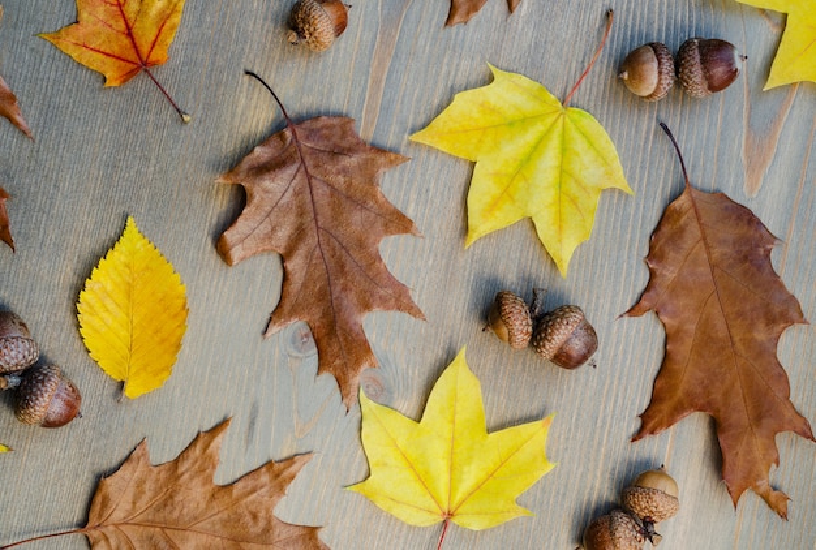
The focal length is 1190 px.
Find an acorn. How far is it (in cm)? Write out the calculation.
Position in the image: (707, 65)
Endpoints: (677, 73), (744, 56)
Apparent span = √((744 − 677)² + (73 − 56)²) = 69 px
True span ≈ 2.4 cm
Distance = focal length × true span / apparent span = 1190 × 2.4 / 69 = 41.4 cm
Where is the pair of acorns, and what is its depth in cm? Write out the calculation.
Position in the image: (688, 69)
Endpoints: (618, 74), (744, 59)
Apparent span = √((744 − 618)² + (74 − 59)²) = 127 px
True span ≈ 4.3 cm
Distance = focal length × true span / apparent span = 1190 × 4.3 / 127 = 40.3 cm
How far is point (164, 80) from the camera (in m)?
0.40
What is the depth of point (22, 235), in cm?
39.0
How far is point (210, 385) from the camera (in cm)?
39.7
